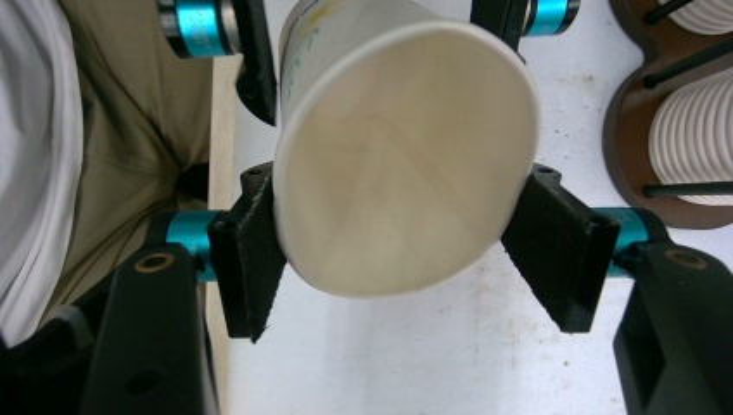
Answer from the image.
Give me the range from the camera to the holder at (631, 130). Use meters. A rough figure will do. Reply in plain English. About 0.22 meters from the camera.
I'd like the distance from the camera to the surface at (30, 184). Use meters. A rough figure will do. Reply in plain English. About 0.24 meters from the camera.
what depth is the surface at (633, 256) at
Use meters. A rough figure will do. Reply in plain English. I'd say 0.07 meters.
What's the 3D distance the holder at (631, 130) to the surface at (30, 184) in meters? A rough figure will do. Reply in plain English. That's roughly 0.38 meters.
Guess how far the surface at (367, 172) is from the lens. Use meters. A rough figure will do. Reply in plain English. I'd say 0.13 meters.
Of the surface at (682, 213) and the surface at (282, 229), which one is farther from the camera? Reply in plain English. I'd go with the surface at (682, 213).
